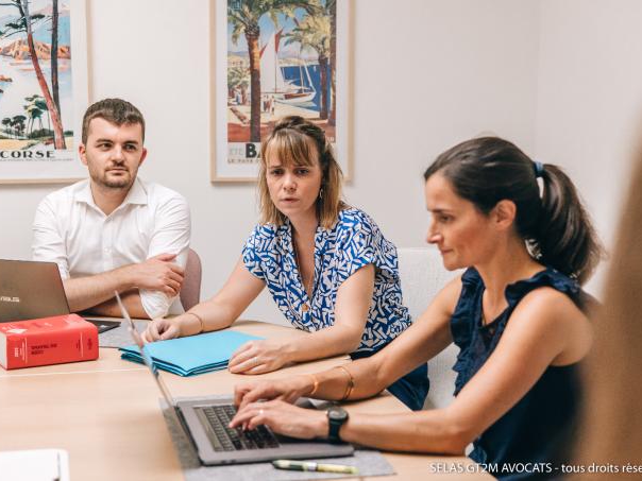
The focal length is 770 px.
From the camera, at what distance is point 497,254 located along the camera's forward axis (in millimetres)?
1444

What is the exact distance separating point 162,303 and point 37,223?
0.59m

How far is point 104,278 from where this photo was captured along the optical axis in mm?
2377

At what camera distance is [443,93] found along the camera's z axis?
3.51 meters

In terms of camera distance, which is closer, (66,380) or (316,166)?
(66,380)

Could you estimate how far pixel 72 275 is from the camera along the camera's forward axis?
2.68m

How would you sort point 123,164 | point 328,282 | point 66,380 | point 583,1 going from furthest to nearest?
point 583,1 > point 123,164 > point 328,282 > point 66,380

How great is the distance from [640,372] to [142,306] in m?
1.98

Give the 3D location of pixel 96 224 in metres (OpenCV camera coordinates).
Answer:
(-0.78, -0.06, 2.67)

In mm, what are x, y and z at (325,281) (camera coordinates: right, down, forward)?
(13, 116, 2166)

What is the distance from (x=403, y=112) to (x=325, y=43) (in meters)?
0.46

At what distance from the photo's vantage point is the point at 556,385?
137 cm

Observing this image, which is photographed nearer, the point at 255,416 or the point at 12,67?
the point at 255,416

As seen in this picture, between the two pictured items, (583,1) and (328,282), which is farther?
(583,1)

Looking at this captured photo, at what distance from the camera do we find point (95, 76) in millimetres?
3136

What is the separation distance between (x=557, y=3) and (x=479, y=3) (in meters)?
0.34

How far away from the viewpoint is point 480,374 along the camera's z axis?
4.25 ft

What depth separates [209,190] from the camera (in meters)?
3.31

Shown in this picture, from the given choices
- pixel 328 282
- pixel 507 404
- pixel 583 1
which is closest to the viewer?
pixel 507 404

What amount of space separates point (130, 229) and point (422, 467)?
5.68ft

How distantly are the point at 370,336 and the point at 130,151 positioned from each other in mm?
1094

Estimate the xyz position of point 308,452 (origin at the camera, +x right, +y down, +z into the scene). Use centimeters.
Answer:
(-2, 34, 123)

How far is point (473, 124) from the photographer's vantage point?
11.7ft
